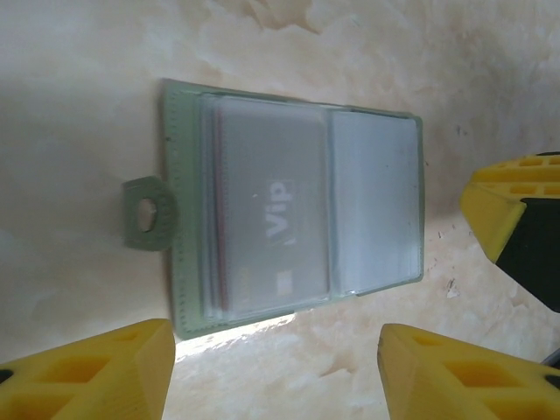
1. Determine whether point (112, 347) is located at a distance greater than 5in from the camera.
No
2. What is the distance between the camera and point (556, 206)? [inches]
About 5.5in
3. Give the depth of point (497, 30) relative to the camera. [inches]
About 10.8in
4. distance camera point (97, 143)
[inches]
About 5.0in
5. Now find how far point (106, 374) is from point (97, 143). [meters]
About 0.092m
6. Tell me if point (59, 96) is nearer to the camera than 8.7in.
Yes
